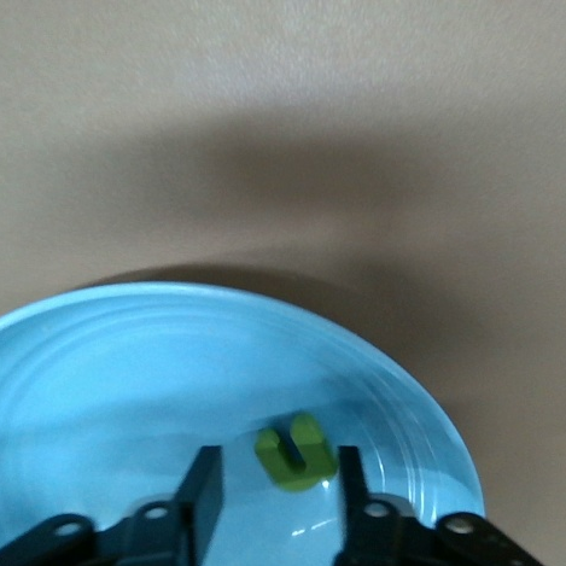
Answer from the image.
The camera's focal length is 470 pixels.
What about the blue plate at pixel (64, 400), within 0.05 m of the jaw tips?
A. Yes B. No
B
